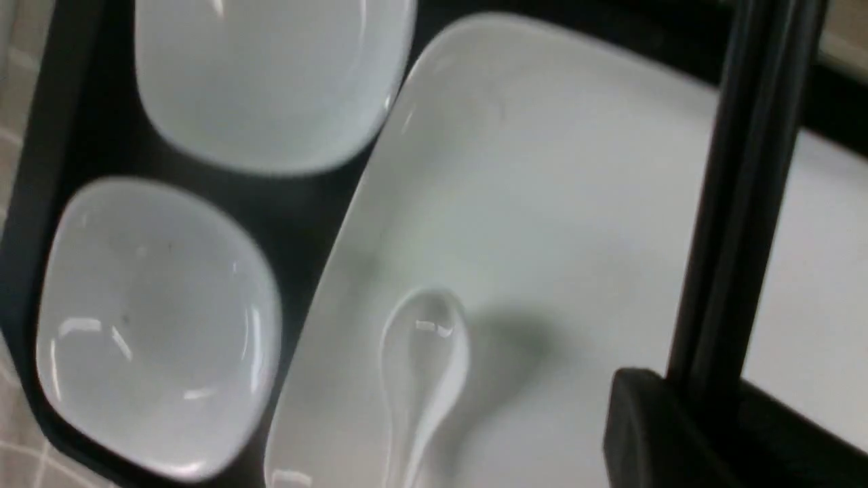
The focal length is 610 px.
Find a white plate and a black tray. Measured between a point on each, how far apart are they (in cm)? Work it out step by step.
White plate: at (158, 333), depth ~ 32.3 cm
Black tray: at (91, 139), depth ~ 30.5 cm
Offset in the image plane ~ 10.1 cm
Depth offset = 32.3 - 30.5 = 1.8 cm
Distance = sqrt(offset in the image plane**2 + depth offset**2) = sqrt(10.1**2 + 1.8**2) = 10.3 cm
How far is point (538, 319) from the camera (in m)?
0.270
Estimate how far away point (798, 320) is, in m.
0.243
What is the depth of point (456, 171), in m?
0.271
